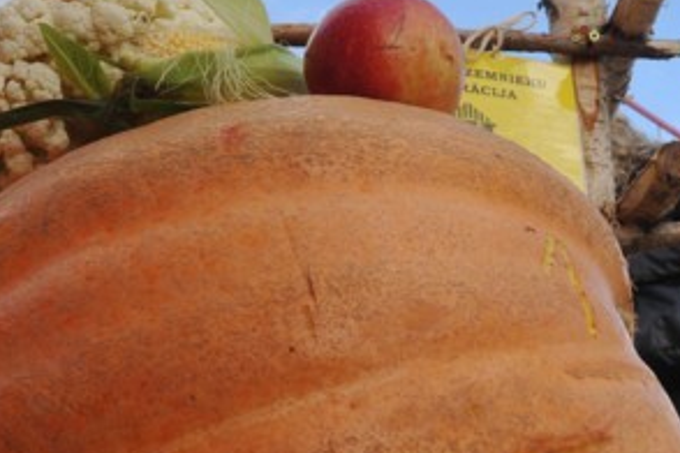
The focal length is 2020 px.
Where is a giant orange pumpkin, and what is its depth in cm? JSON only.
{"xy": [250, 451], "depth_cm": 81.9}
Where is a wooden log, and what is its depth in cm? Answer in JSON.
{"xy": [586, 24], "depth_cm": 153.1}
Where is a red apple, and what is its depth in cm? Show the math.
Location: (387, 52)
Opposite edges: (308, 42), (463, 61)
Apparent size = √((463 − 308)² + (61 − 42)²) = 156 px
True size ≈ 7.5 cm
Distance from the camera = focal length × true size ÷ apparent size = 2020 × 7.5 ÷ 156 = 97.1 cm
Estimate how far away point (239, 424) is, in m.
0.824
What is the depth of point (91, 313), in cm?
84.3
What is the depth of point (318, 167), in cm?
88.1
